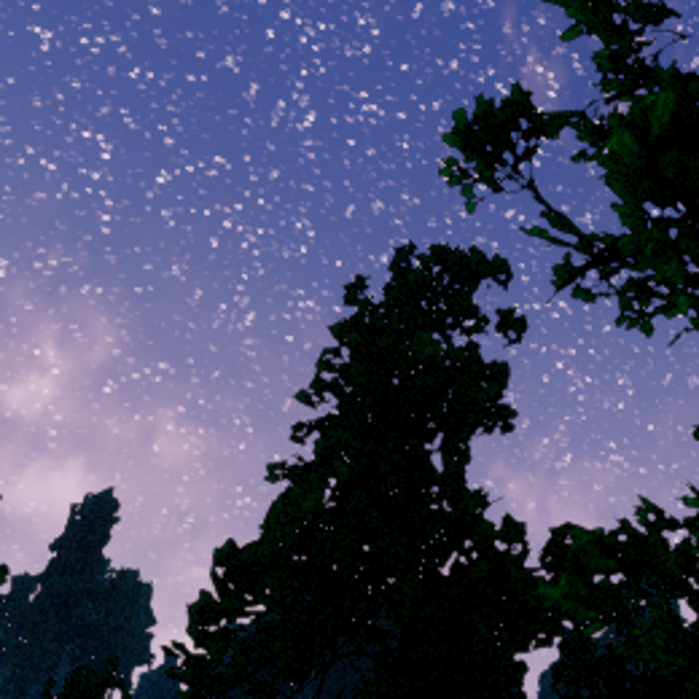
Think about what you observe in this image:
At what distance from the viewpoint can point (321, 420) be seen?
162 feet

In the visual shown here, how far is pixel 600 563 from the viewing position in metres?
7.90

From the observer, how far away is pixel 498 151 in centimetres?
1273

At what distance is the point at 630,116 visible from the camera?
14550 mm

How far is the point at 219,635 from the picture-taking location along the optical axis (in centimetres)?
3693

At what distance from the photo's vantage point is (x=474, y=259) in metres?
53.4

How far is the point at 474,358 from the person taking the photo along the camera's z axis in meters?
49.2

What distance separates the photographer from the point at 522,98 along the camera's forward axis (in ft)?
40.2
